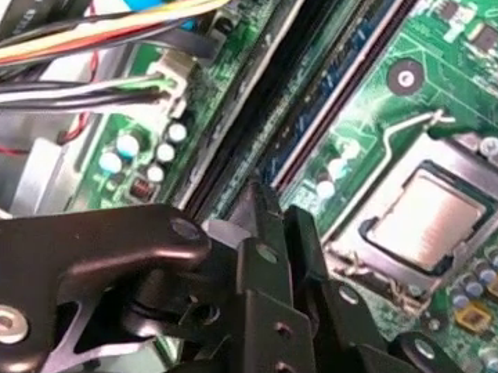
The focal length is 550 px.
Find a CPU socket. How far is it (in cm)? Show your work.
Pixel: (414, 228)
Edge pixels: (370, 275), (476, 155)
Apparent span = √((476 - 370)² + (275 - 155)²) = 160 px
Actual span ≈ 5.9 cm
Distance from the camera = focal length × actual span / apparent span = 550 × 5.9 / 160 = 20.3 cm
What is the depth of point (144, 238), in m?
0.11
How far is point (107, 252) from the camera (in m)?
0.10
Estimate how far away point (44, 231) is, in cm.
9.5
